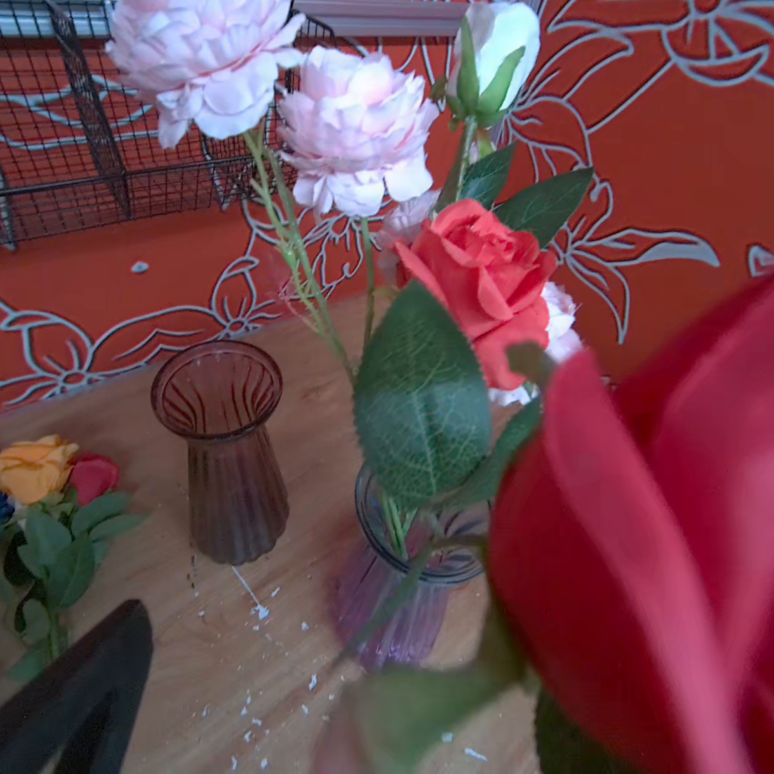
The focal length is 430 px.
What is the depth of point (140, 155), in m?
0.48
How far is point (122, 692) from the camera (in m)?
0.09
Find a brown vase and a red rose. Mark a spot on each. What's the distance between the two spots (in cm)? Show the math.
Brown vase: at (217, 388), depth ≈ 37.7 cm
Red rose: at (479, 264), depth ≈ 17.4 cm
Difference across the image ≈ 18.1 cm
Depth difference = 37.7 - 17.4 = 20.3 cm
Total distance = sqrt(difference across the image^2 + depth difference^2) = sqrt(18.1^2 + 20.3^2) = 27.2 cm
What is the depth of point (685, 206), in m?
0.56
